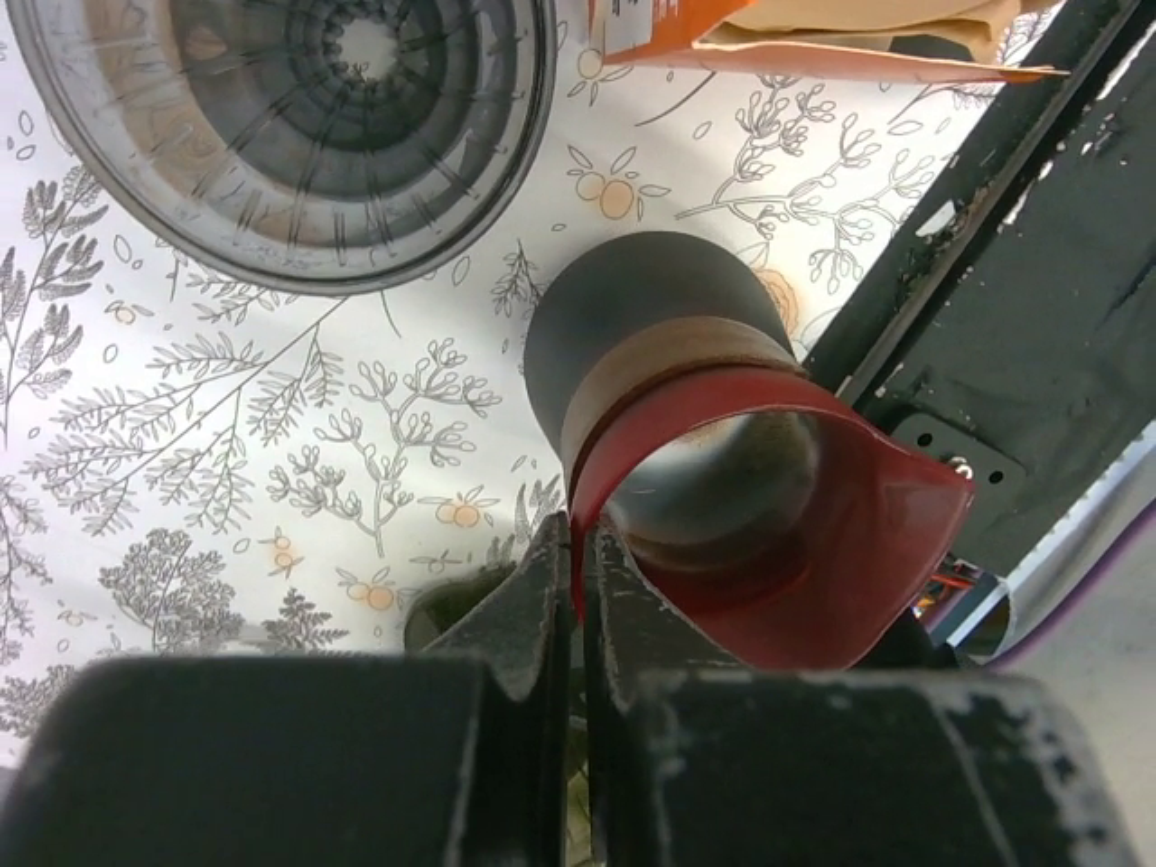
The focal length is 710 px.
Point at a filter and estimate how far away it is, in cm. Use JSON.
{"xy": [318, 145], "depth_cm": 19.6}
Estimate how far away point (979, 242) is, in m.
0.258
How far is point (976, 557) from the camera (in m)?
0.316
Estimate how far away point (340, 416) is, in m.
0.268
